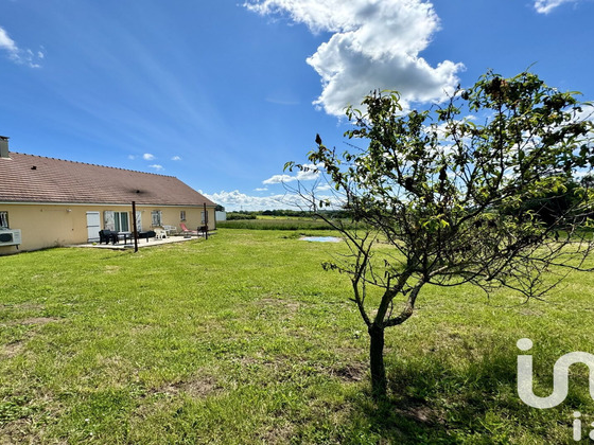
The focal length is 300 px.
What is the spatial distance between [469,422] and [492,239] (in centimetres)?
158

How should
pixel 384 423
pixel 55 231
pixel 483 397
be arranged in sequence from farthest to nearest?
pixel 55 231
pixel 483 397
pixel 384 423

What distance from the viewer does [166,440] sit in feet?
7.45

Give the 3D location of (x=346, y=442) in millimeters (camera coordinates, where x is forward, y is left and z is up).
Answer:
(2458, -364, -1738)

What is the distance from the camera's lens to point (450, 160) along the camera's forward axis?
266cm

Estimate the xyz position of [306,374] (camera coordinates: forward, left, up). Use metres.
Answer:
(3.39, -0.07, -1.69)

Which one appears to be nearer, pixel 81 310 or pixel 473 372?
pixel 473 372

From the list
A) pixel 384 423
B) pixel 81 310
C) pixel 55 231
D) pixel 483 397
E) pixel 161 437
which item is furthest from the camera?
pixel 55 231

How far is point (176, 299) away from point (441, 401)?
185 inches

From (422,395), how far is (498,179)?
7.03ft

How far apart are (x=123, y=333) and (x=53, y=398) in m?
1.48

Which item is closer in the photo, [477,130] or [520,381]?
[477,130]

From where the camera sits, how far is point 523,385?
3420mm

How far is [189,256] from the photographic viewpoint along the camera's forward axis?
1162 cm

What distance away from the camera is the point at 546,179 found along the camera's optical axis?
8.46ft

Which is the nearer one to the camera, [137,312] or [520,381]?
[520,381]

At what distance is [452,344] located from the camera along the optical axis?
4334 mm

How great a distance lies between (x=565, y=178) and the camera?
2597 millimetres

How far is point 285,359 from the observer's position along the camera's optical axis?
368cm

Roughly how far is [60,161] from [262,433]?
23090 mm

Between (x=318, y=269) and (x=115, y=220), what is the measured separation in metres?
15.4

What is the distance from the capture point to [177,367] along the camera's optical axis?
332 cm

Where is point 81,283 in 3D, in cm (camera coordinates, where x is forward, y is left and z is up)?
(687, 539, -152)
